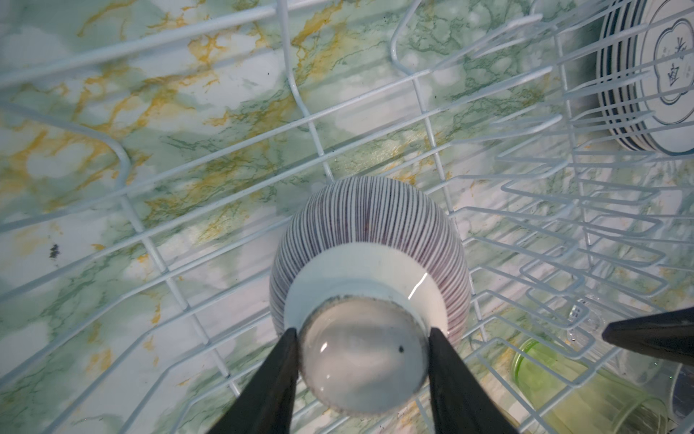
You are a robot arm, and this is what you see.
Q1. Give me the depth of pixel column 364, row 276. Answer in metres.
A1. 0.088 metres

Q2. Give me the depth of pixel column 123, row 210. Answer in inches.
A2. 5.9 inches

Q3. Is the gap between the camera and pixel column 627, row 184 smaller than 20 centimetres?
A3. no

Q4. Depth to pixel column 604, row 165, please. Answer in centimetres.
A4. 27.3 centimetres

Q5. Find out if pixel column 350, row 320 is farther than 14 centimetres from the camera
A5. no

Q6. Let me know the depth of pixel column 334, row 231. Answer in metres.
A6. 0.097 metres

